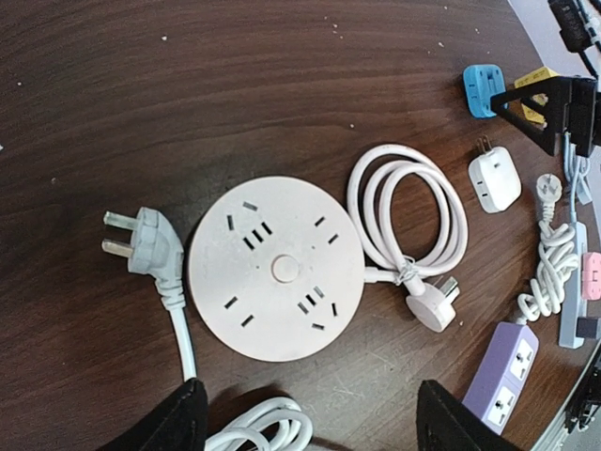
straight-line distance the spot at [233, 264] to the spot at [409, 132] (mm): 186
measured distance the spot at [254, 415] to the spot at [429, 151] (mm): 245
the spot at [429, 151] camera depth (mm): 256
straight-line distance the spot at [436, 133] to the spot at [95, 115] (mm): 273
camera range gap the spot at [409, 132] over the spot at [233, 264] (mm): 95
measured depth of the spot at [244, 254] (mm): 157
